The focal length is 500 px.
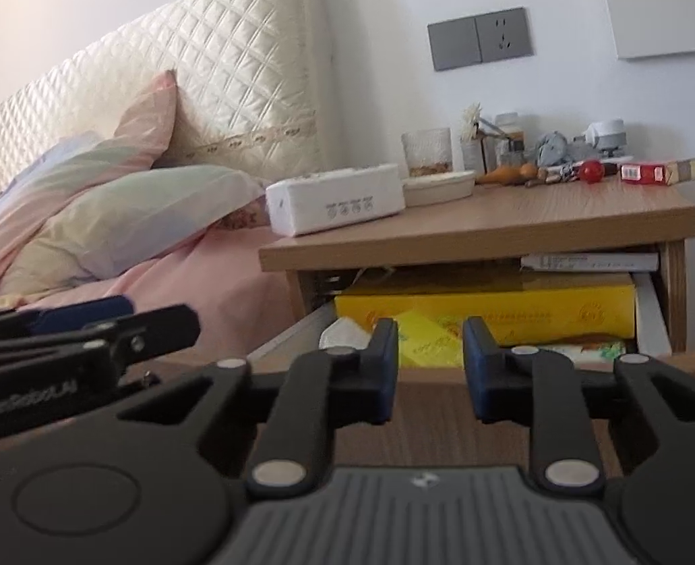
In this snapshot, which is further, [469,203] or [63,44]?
[63,44]

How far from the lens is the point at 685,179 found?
416 millimetres

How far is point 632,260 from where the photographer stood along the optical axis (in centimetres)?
39.6

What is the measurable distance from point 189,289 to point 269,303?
0.117 metres

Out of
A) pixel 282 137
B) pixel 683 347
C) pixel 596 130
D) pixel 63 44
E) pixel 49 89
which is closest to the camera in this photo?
pixel 683 347

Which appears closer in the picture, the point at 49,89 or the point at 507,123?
the point at 507,123

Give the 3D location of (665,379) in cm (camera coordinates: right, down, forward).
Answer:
(5.5, 1.9, 7.5)

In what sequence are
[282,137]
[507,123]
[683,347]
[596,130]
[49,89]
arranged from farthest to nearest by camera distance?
[49,89]
[282,137]
[507,123]
[596,130]
[683,347]

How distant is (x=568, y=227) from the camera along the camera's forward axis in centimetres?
35.7

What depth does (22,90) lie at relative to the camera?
1189mm

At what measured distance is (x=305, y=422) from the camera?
0.074 meters

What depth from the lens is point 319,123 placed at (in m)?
0.823

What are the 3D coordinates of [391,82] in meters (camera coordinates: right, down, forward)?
(0.073, -0.358, 0.848)

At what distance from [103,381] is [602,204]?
39.0cm

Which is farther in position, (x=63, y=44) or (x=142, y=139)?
(x=63, y=44)

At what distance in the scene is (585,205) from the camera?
0.401m

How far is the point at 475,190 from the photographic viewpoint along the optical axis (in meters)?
0.676

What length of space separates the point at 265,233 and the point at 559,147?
1.525 ft

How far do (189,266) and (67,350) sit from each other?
17.50 inches

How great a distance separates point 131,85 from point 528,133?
2.683ft

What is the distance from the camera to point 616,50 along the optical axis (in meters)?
0.663

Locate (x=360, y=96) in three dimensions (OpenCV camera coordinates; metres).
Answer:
(0.020, -0.339, 0.879)

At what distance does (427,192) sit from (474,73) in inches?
12.52
